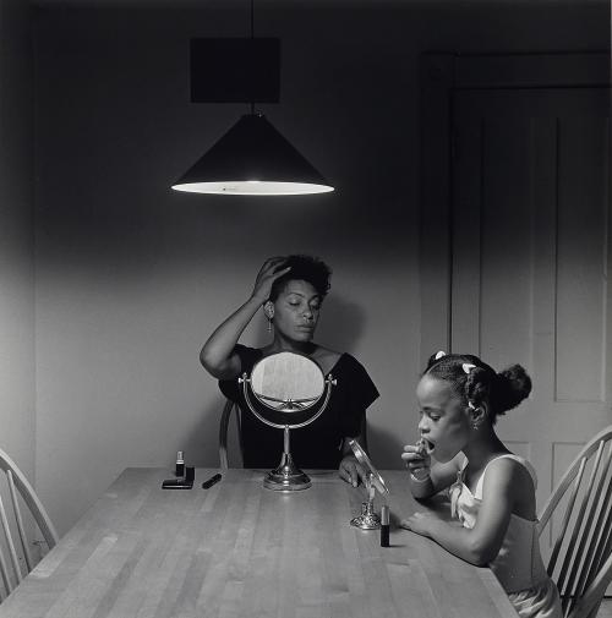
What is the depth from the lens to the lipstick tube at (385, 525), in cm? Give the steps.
Edge pixels: (385, 504), (385, 547)
Physical size across the view ≈ 9.2 cm
Apparent size = 547 - 504 = 43 px
Focal length ≈ 940 px
Distance from the camera = focal length · physical size / apparent size = 940 · 9.2 / 43 = 201.1 cm
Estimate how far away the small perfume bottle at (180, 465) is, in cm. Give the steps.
Edge pixels: (180, 450), (179, 477)
Physical size across the view ≈ 7.5 cm
Apparent size = √((180 - 179)² + (477 - 450)²) = 27 px
Distance from the camera = focal length · physical size / apparent size = 940 · 7.5 / 27 = 261.1 cm
